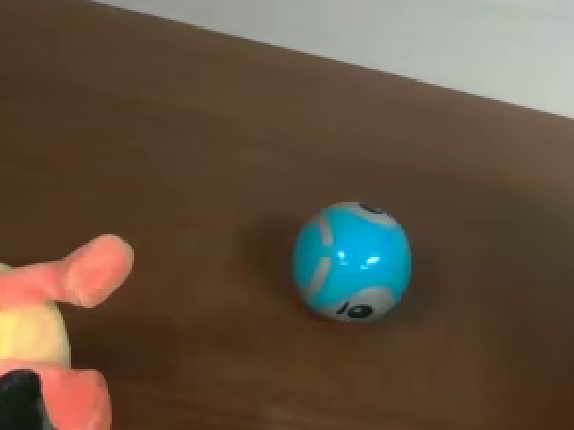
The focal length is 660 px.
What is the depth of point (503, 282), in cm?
40.2
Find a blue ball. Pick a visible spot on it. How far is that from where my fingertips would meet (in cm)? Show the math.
Where the fingertips would meet: at (365, 402), depth ~ 9.5 cm
Blue ball: at (353, 265), depth ~ 31.0 cm
Forward = object depth - fingertip depth = 31.0 - 9.5 = 21.5 cm
Right of the fingertips ~ -0.8 cm
Down from the fingertips ~ 1.2 cm
Straight-line distance = sqrt(forward**2 + right**2 + down**2) = sqrt(21.5**2 + (-0.8)**2 + 1.2**2) = 21.5 cm
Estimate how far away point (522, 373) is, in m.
0.34
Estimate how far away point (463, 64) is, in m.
0.62
